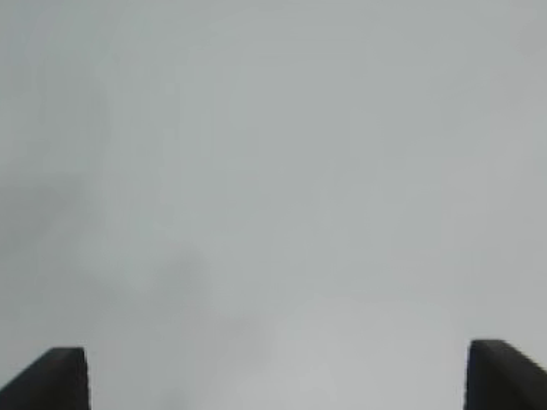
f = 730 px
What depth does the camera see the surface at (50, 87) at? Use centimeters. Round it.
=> The depth is 48 centimeters.
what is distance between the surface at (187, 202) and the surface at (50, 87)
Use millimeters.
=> It's about 140 millimeters.
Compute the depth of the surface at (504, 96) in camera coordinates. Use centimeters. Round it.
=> The surface at (504, 96) sits about 48 centimeters away.
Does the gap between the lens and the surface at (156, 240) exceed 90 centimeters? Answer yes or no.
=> No.
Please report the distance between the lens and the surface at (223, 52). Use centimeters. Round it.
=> 51 centimeters from the camera.
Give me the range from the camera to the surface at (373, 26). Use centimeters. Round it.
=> Maybe 53 centimeters.
